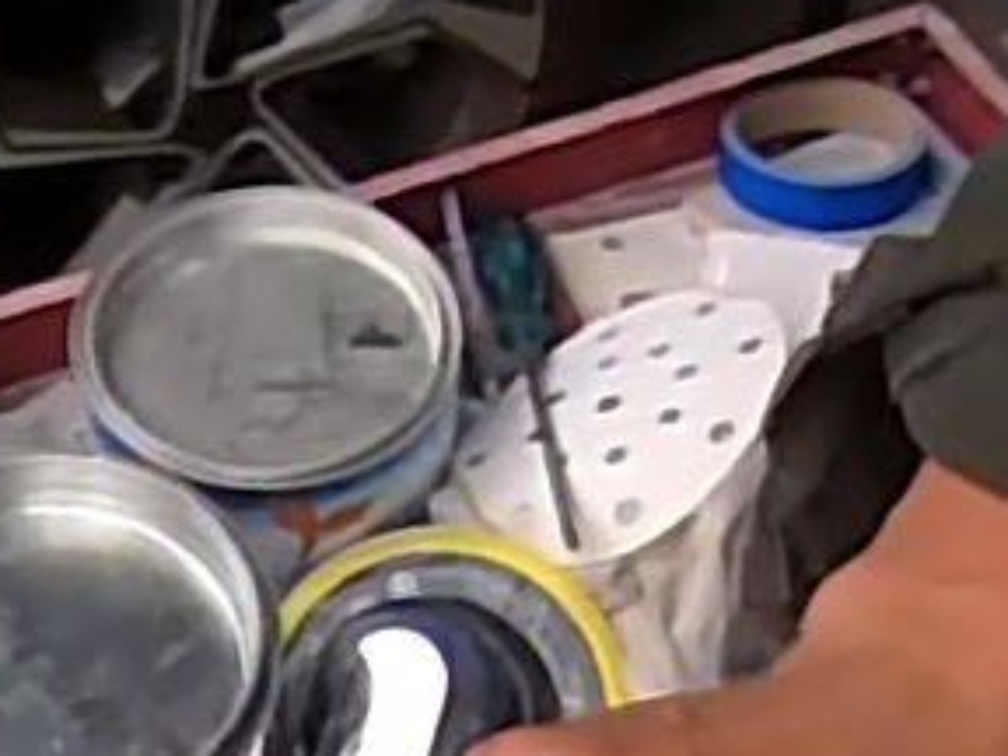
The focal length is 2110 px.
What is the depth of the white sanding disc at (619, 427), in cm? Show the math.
Edges: (499, 535), (767, 303)
Real span ~ 13.9 cm
Apparent span = sqrt((767 - 499)**2 + (535 - 303)**2) = 354 px
Distance = focal length * real span / apparent span = 2110 * 13.9 / 354 = 82.9 cm
